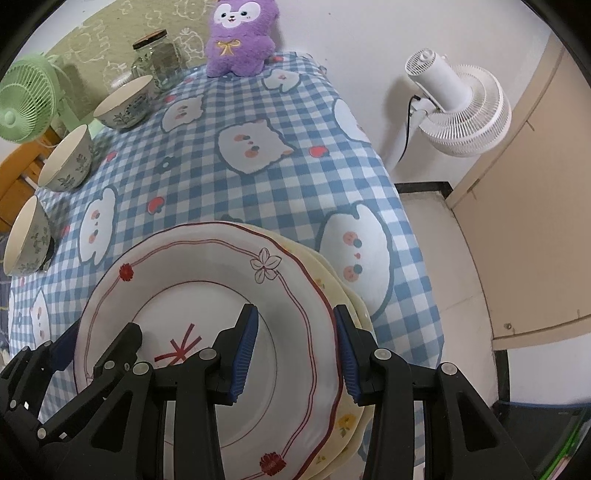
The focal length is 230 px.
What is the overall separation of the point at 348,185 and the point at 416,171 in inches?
37.47

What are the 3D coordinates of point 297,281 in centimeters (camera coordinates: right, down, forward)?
(0.2, 1.5, 12.0)

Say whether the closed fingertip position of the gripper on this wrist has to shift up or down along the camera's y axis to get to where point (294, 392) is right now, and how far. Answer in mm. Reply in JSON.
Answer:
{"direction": "down", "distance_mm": 36}

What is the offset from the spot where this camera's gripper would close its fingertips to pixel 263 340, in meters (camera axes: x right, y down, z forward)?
(-0.020, 0.017, 0.002)

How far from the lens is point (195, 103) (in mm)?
291

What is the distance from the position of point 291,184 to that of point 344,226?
0.226ft

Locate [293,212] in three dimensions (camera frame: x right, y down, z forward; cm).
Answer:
(0.0, -3.9, 21.1)

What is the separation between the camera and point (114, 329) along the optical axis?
0.121 m

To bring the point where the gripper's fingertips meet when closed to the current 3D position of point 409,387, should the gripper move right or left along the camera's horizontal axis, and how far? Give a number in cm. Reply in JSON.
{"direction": "right", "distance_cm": 3.6}

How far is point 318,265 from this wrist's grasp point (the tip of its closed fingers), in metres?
0.038

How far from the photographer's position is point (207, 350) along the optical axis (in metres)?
0.076

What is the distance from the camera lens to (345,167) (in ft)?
0.758

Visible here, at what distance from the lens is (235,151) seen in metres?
0.242

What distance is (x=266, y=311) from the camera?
13.1 centimetres

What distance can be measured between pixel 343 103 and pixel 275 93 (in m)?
0.108

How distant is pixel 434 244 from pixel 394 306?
1.039m

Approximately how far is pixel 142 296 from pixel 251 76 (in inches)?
15.70

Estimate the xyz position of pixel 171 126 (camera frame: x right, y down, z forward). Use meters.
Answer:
(-0.186, -0.193, 0.270)

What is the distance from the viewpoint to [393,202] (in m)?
0.217

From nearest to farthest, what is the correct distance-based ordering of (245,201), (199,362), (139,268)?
(199,362) < (139,268) < (245,201)

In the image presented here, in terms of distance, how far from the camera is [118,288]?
0.421 ft

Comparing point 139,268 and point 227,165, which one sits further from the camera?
point 227,165

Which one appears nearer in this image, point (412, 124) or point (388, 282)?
point (388, 282)

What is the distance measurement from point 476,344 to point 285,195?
3.961 feet

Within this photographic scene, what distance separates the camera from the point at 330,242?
0.199 metres

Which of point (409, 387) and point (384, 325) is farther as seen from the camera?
point (384, 325)

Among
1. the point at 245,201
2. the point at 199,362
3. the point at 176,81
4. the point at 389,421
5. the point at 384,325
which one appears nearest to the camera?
the point at 389,421
